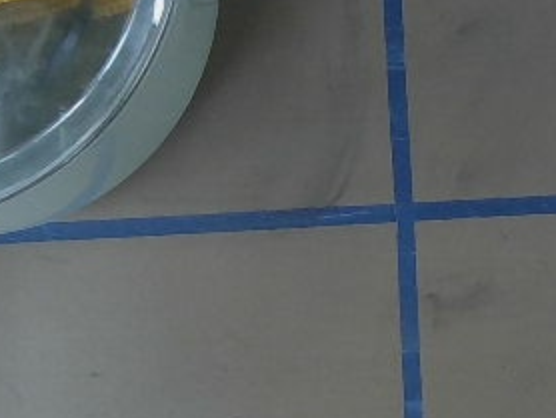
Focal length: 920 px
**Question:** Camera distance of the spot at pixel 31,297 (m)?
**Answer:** 0.492 metres.

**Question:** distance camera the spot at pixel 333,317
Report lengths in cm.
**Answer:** 49.0 centimetres.

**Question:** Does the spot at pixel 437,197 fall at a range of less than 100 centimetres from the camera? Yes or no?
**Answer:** Yes.

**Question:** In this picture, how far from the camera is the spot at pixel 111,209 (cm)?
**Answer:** 49.1 centimetres.

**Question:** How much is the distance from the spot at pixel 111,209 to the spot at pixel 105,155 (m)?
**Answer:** 0.085 metres.

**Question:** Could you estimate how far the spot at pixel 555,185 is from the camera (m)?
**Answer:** 0.488 metres.

